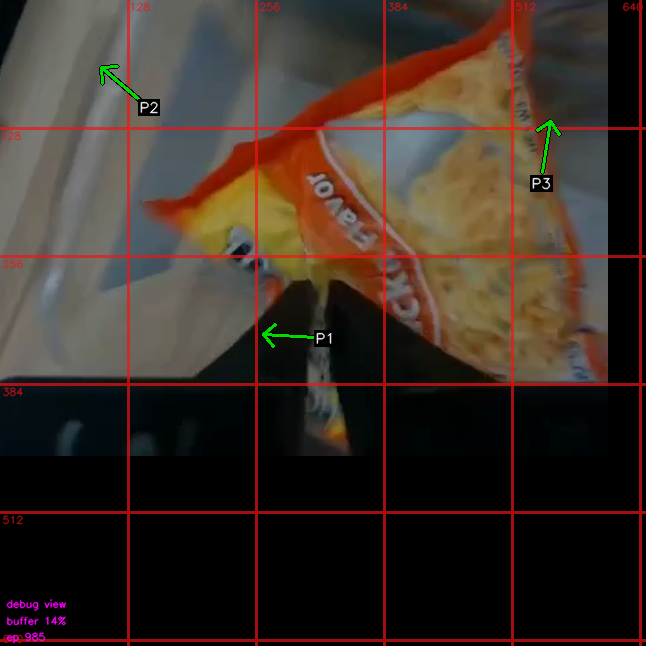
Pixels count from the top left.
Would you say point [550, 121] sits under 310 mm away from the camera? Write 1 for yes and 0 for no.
1
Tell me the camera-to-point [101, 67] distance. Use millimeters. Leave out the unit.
221
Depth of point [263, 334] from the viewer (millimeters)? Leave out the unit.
73
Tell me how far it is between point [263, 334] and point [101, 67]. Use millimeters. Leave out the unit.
211
